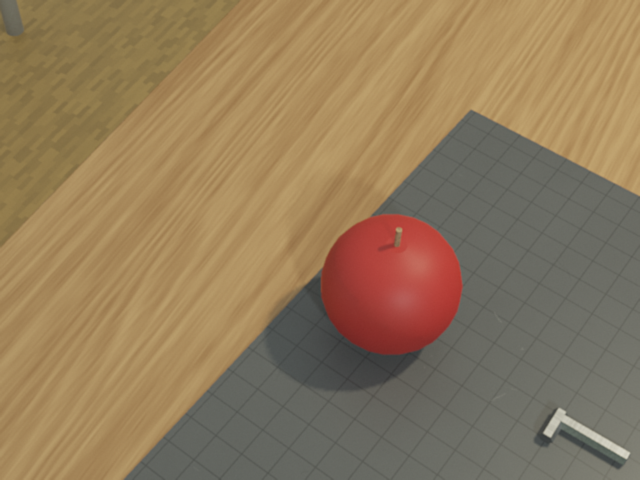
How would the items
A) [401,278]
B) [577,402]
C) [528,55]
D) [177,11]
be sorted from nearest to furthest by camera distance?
[401,278] → [577,402] → [528,55] → [177,11]

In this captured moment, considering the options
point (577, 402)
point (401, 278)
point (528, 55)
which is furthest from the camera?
point (528, 55)

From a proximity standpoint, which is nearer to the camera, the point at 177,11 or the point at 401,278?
the point at 401,278

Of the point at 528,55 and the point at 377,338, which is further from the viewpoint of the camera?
the point at 528,55

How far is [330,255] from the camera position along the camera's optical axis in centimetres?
43.7

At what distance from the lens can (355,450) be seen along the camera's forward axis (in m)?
0.43

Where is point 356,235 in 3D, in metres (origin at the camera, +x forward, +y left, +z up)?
(0.430, -0.016, 0.002)

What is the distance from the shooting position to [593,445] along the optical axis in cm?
42.7

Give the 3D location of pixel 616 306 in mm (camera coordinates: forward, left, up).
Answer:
(476, -141, -32)

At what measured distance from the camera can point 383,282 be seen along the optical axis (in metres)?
0.41

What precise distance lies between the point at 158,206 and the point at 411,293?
156 millimetres

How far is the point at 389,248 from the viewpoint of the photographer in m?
0.42

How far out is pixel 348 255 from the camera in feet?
1.39

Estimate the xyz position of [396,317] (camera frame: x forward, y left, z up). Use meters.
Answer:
(0.416, -0.032, -0.032)

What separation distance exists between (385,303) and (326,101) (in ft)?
0.58

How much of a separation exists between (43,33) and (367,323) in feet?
4.26

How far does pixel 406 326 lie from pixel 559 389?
8.2cm

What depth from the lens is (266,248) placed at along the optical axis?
19.41 inches

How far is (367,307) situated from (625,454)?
0.13m

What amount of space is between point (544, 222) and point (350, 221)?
0.322 ft

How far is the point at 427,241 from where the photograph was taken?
0.43 metres

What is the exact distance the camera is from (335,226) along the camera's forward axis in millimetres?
503
